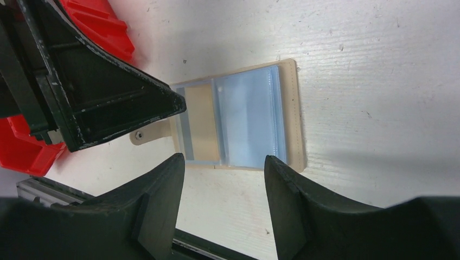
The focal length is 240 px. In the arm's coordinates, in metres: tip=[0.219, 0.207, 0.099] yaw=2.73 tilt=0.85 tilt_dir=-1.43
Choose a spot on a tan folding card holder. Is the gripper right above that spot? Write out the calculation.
Tan folding card holder: pixel (160, 129)
Spot straight below the gripper: (272, 134)
Offset right in the image ≈ -0.142 m
Offset up in the image ≈ -0.007 m, ignoring height (the point only appears above the landing spot because of the viewpoint)
Image right, in the arm's axes = (cos(yaw), sin(yaw)) = (cos(2.73), sin(2.73)) = (-0.916, 0.400)
Image up, in the arm's axes = (-sin(yaw), cos(yaw)) = (-0.400, -0.916)
Move = offset right × image right + offset up × image up = -0.142 × (-0.916, 0.400) + (-0.007) × (-0.400, -0.916) = (0.133, -0.050) m
Target = tip + move = (0.219, 0.207) + (0.133, -0.050) = (0.352, 0.157) m
Distance to move = √(0.133² + (-0.050)²) = 0.142 m
Lined up (within 0.02 m)? 0.142 ≥ 0.02, so no
